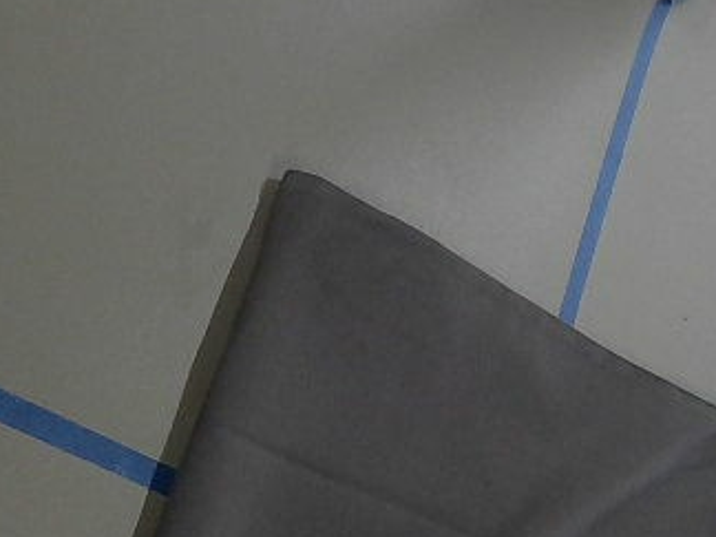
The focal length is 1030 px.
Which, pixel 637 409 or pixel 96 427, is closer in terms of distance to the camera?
pixel 96 427

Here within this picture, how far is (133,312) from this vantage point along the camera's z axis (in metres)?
0.369

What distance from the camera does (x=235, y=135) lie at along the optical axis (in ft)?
1.334

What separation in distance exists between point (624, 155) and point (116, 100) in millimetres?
262

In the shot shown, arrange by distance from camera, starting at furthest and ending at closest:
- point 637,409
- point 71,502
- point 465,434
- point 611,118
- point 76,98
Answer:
1. point 611,118
2. point 637,409
3. point 465,434
4. point 76,98
5. point 71,502

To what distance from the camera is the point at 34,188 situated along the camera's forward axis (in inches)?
14.19

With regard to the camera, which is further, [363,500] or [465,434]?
[465,434]

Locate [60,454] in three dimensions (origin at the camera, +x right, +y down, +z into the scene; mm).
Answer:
(-100, 62, 345)

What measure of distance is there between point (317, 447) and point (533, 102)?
0.205m

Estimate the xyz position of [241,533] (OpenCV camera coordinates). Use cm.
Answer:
(-4.3, 9.7, 37.0)

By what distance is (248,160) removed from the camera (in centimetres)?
40.8

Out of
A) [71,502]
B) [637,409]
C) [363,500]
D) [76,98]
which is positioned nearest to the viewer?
[71,502]

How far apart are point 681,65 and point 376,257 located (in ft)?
0.780

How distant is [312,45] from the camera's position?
435 millimetres

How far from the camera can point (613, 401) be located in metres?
0.485

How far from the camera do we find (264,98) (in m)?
0.417

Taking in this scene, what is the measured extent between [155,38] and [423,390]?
172 millimetres

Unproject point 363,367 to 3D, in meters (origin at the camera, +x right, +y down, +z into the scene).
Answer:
(0.002, 0.040, 0.414)

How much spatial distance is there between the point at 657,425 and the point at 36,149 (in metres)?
0.313

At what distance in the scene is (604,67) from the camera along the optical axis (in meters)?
0.528

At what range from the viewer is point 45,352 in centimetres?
35.0

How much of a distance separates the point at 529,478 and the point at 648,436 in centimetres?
8.0

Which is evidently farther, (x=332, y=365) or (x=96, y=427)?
(x=332, y=365)
